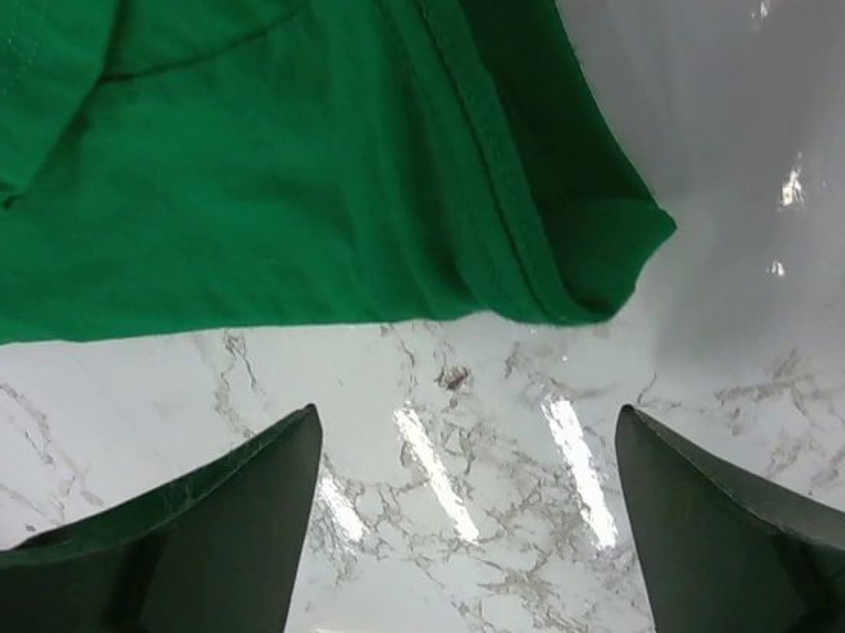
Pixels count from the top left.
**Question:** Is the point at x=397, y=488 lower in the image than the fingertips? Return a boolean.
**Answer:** true

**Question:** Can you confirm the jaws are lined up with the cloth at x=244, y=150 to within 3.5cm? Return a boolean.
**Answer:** false

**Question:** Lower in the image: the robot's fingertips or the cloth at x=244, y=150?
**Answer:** the robot's fingertips

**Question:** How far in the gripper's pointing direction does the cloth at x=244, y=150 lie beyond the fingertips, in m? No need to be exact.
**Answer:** 0.05m

